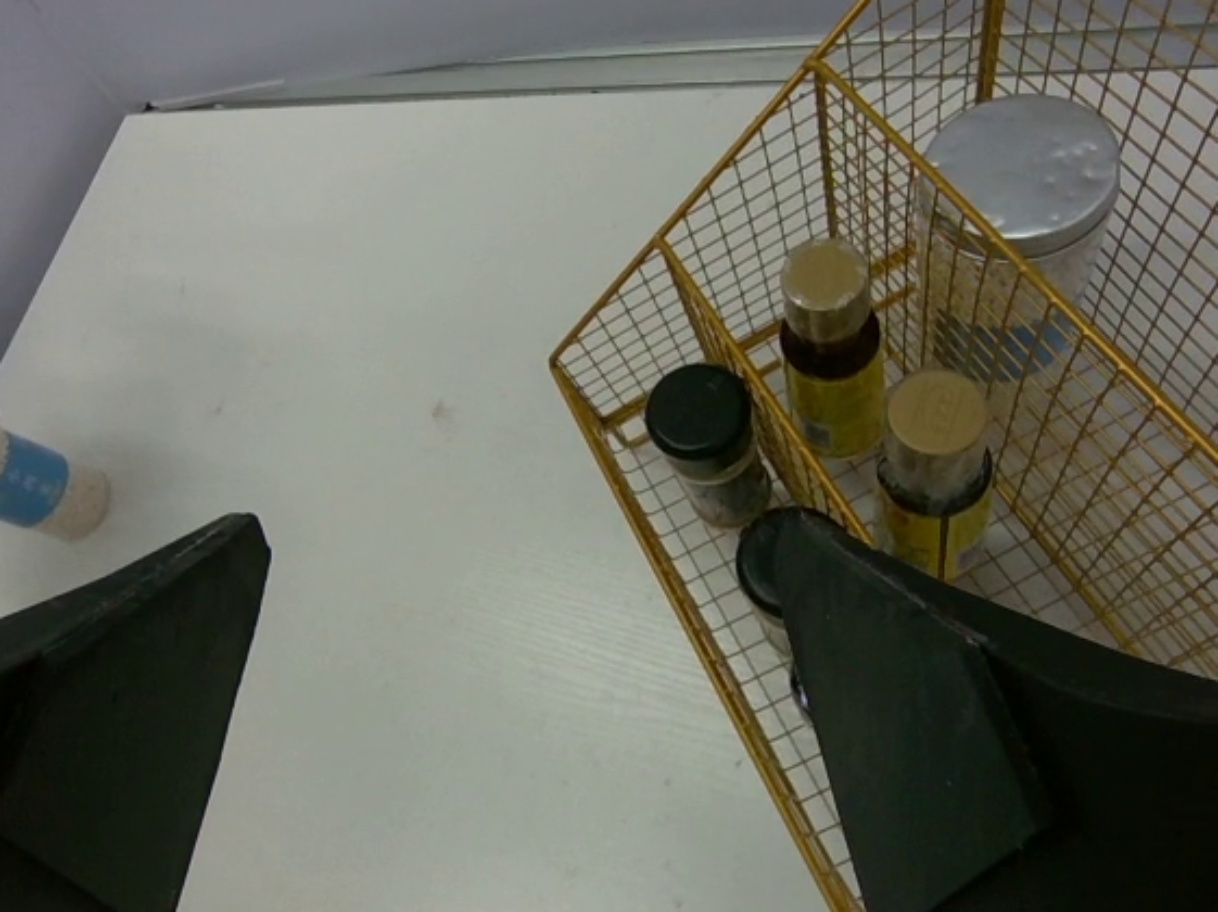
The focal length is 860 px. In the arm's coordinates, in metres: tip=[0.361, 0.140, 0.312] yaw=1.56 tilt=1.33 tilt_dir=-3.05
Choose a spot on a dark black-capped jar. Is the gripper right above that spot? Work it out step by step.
Dark black-capped jar: pixel (700, 407)
Spot straight below the gripper: (729, 686)
Gap right in the picture ≈ 0.004 m
Gap up in the picture ≈ 0.101 m
Picture right, in the arm's axes = (cos(yaw), sin(yaw)) = (cos(1.56), sin(1.56)) = (0.011, 1.000)
Picture up, in the arm's axes = (-sin(yaw), cos(yaw)) = (-1.000, 0.011)
Move = gap right · picture right + gap up · picture up = 0.004 · (0.011, 1.000) + 0.101 · (-1.000, 0.011) = (-0.101, 0.005) m
Goal = tip + move = (0.361, 0.140) + (-0.101, 0.005) = (0.260, 0.145) m
Distance to move = √((-0.101)² + 0.005²) = 0.101 m
Lined up (within 0.02 m)? 0.101 ≥ 0.02, so no
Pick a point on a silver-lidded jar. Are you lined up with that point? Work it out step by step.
Silver-lidded jar: pixel (1032, 161)
Spot straight below the gripper: (729, 686)
Gap right in the picture ≈ 0.125 m
Gap up in the picture ≈ 0.145 m
Picture right, in the arm's axes = (cos(yaw), sin(yaw)) = (cos(1.56), sin(1.56)) = (0.011, 1.000)
Picture up, in the arm's axes = (-sin(yaw), cos(yaw)) = (-1.000, 0.011)
Move = gap right · picture right + gap up · picture up = 0.125 · (0.011, 1.000) + 0.145 · (-1.000, 0.011) = (-0.144, 0.127) m
Goal = tip + move = (0.361, 0.140) + (-0.144, 0.127) = (0.217, 0.267) m
Distance to move = √((-0.144)² + 0.127²) = 0.192 m
Lined up (within 0.02 m)? 0.192 ≥ 0.02, so no
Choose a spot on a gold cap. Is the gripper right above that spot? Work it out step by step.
Gold cap: pixel (823, 281)
Spot straight below the gripper: (729, 686)
Gap right in the picture ≈ 0.057 m
Gap up in the picture ≈ 0.119 m
Picture right, in the arm's axes = (cos(yaw), sin(yaw)) = (cos(1.56), sin(1.56)) = (0.011, 1.000)
Picture up, in the arm's axes = (-sin(yaw), cos(yaw)) = (-1.000, 0.011)
Move = gap right · picture right + gap up · picture up = 0.057 · (0.011, 1.000) + 0.119 · (-1.000, 0.011) = (-0.118, 0.058) m
Goal = tip + move = (0.361, 0.140) + (-0.118, 0.058) = (0.243, 0.198) m
Distance to move = √((-0.118)² + 0.058²) = 0.131 m
Lined up (within 0.02 m)? 0.131 ≥ 0.02, so no
